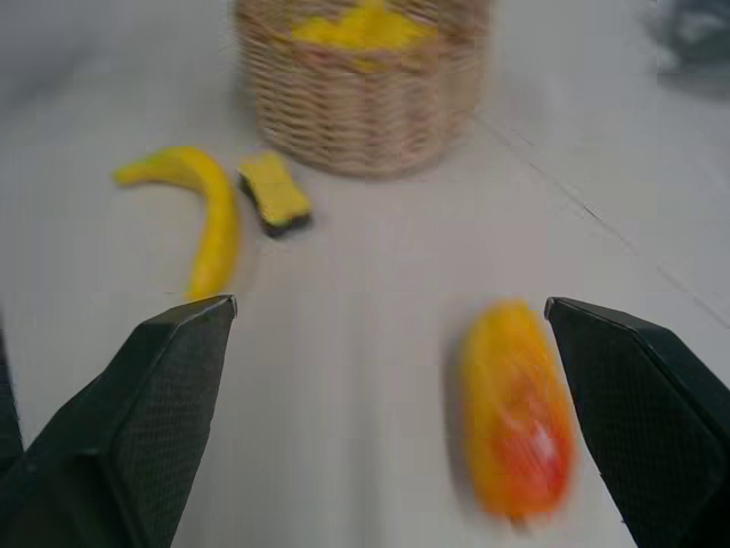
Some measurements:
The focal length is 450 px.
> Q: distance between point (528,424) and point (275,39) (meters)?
Around 0.264 meters.
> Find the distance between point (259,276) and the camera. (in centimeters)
It's 30.1 centimeters away.
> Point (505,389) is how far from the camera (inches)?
Roughly 8.5 inches from the viewpoint.
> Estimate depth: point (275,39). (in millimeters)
About 282 millimeters.
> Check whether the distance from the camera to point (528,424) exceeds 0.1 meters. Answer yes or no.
Yes
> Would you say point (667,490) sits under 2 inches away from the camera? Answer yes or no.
No
